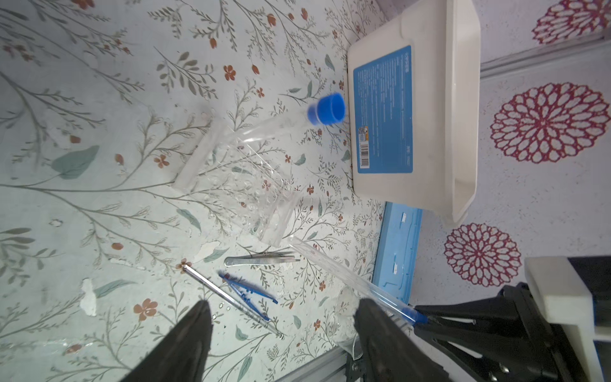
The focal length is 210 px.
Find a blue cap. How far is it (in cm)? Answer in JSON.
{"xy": [327, 113], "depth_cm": 12.2}
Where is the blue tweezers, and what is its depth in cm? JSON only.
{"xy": [234, 284], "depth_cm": 26.5}
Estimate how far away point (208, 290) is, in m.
0.246
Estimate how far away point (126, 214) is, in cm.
19.3
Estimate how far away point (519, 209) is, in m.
0.595
